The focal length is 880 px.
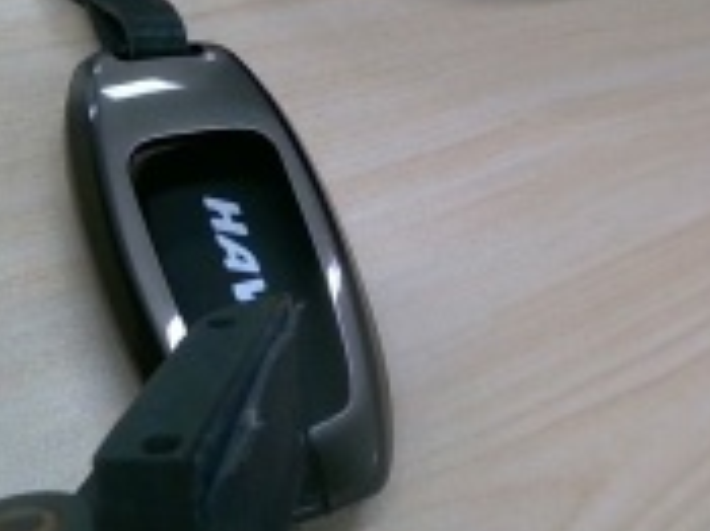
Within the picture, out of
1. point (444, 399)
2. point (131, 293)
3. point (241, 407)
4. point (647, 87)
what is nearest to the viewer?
point (241, 407)

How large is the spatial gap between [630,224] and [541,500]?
0.071 m

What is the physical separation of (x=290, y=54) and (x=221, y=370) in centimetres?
12.1

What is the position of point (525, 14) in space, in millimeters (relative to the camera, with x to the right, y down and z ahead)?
(43, -63, 220)

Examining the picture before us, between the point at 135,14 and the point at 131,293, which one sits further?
the point at 135,14

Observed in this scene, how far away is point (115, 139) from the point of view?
0.489 feet

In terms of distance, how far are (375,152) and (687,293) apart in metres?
0.076

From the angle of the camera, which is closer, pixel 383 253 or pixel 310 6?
pixel 383 253

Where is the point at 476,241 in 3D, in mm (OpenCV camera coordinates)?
(25, -5, 181)

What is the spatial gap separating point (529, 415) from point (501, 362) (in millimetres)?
12

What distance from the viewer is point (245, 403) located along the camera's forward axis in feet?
0.261

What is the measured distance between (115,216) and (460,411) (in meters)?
0.069

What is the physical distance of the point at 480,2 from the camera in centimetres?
21.7

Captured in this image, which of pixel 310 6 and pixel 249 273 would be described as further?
pixel 310 6

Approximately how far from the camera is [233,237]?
150 millimetres

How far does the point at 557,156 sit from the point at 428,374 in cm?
6.7

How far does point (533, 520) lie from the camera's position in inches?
6.08

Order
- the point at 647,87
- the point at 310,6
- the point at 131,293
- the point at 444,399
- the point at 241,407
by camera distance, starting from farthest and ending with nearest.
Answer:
the point at 647,87 → the point at 310,6 → the point at 444,399 → the point at 131,293 → the point at 241,407

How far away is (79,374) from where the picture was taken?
14.6cm

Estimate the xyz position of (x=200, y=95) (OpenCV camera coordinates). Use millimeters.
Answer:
(-26, -29, 158)

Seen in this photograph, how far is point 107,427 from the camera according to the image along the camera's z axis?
0.143 metres

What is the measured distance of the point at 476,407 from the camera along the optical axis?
163mm

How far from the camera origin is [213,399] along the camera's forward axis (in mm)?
77
